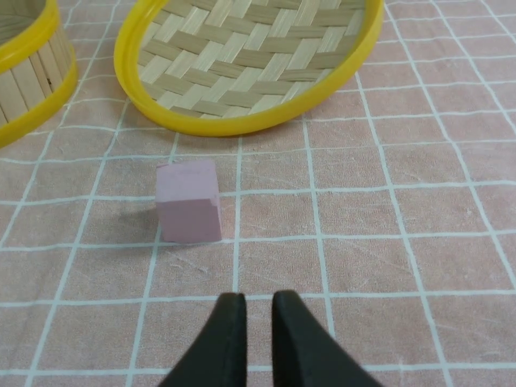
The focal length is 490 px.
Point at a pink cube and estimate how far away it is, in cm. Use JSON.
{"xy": [186, 196], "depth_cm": 26.8}
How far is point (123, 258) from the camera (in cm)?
28.8
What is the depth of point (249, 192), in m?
0.318
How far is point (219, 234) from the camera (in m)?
0.286
